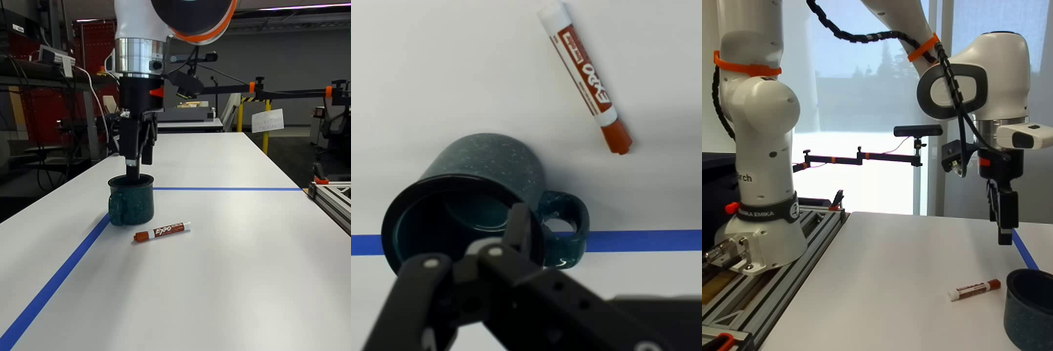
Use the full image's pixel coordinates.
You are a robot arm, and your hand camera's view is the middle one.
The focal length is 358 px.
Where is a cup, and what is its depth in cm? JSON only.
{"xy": [497, 158], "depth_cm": 23.8}
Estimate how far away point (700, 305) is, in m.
0.094
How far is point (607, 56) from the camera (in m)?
0.258
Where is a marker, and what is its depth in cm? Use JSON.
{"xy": [585, 76], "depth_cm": 25.2}
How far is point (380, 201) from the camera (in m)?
0.316
